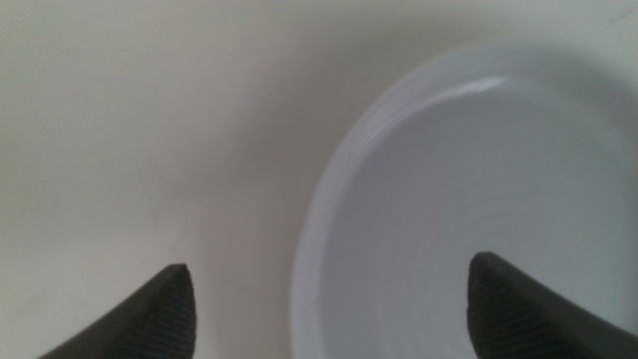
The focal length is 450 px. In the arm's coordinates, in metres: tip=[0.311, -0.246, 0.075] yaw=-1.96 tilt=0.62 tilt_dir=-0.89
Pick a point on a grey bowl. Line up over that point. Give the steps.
Grey bowl: at (478, 189)
Going straight down, the gripper lands at: (287, 287)
Error right in the picture ≈ 0.081 m
Error up in the picture ≈ 0.037 m
Picture right, in the arm's axes = (cos(yaw), sin(yaw)) = (cos(-1.96), sin(-1.96)) = (-0.379, -0.925)
Picture up, in the arm's axes = (-sin(yaw), cos(yaw)) = (0.925, -0.379)
Move = error right × picture right + error up × picture up = 0.081 × (-0.379, -0.925) + 0.037 × (0.925, -0.379) = (0.004, -0.089) m
Goal = tip + move = (0.311, -0.246) + (0.004, -0.089) = (0.315, -0.335) m
Distance to move = √(0.004² + (-0.089)²) = 0.089 m
Lined up to begin with (within 0.02 m)? 0.089 ≥ 0.02, so no
